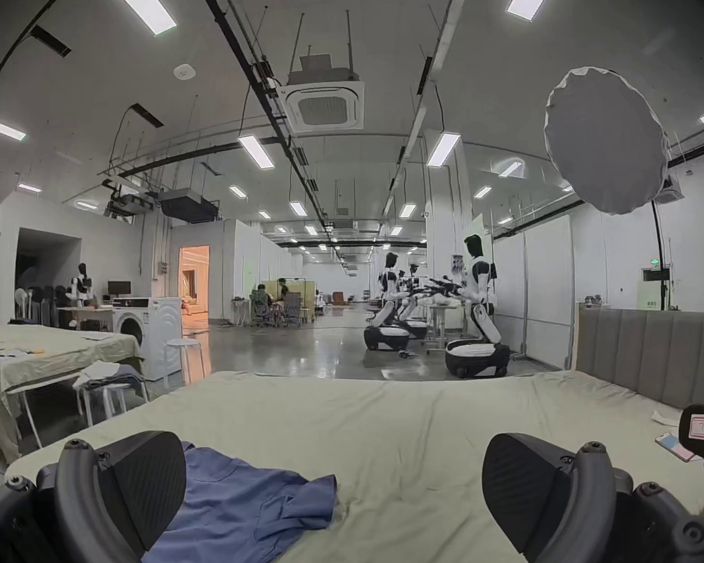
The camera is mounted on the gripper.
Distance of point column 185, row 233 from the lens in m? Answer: 7.30 m
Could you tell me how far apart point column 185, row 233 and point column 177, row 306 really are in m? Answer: 6.05 m
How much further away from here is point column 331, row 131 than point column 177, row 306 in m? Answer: 4.13 m
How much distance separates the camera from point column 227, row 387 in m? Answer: 1.00 m
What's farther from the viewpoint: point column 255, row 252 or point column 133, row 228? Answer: point column 255, row 252
